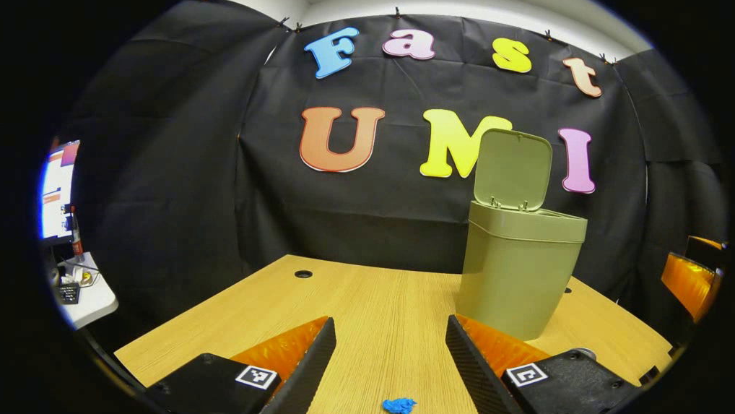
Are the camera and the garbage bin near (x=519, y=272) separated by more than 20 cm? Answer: Yes
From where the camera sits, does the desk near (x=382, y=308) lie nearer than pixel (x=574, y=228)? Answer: No
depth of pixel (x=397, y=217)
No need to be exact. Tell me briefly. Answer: Roughly 73 cm.
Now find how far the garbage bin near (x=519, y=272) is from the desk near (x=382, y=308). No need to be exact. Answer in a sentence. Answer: I get 28 cm.
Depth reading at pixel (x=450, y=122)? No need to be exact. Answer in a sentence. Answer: It's 72 cm away.
